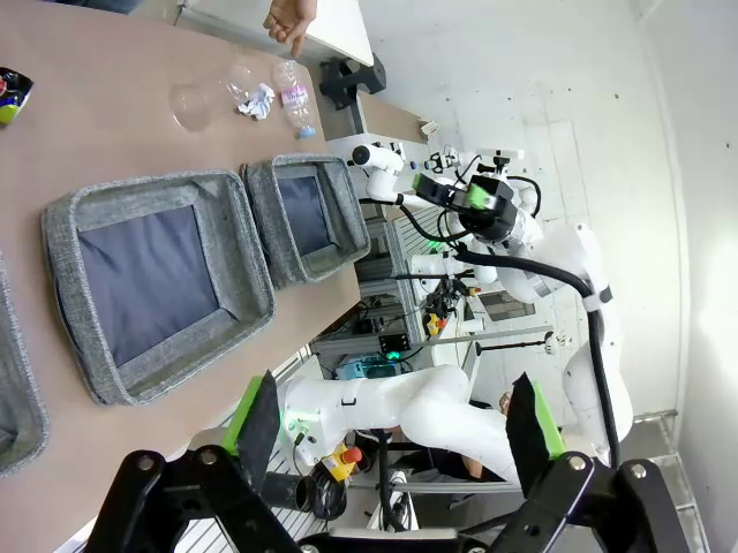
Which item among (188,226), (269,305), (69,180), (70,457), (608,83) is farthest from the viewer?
(608,83)

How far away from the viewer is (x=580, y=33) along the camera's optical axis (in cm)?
210.3

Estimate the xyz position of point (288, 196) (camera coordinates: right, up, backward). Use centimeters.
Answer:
(-16.4, 16.6, -78.7)

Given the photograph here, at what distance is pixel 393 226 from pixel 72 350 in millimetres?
1445

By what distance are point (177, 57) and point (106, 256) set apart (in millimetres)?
341

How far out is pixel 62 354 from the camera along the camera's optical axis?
1.140ft

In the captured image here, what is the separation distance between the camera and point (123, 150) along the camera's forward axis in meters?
0.45

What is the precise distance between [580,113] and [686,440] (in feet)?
8.18

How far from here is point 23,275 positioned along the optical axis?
0.31m

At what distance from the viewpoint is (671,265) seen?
7.648 feet

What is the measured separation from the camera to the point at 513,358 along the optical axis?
2.81 metres

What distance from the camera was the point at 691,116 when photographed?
1.83 meters

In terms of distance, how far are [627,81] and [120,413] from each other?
9.592ft

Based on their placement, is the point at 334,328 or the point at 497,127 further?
the point at 497,127

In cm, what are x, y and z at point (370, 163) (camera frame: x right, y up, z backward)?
(-1.0, 40.2, -137.7)

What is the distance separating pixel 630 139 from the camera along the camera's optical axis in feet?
7.25

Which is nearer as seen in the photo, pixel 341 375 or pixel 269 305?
pixel 269 305

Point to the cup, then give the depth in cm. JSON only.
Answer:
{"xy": [197, 104], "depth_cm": 57.7}
